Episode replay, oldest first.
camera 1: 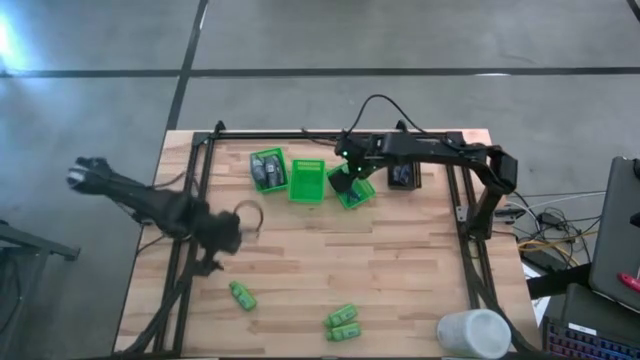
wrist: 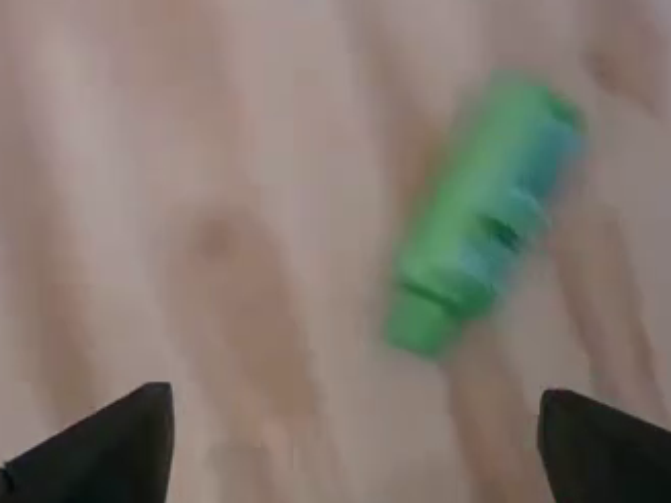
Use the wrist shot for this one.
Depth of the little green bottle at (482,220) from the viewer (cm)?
I'd estimate 21.2 centimetres.

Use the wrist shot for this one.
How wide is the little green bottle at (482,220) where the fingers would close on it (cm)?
Just about 3.7 centimetres.

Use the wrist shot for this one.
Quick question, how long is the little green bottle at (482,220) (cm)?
I'd put the little green bottle at (482,220) at 9.8 centimetres.

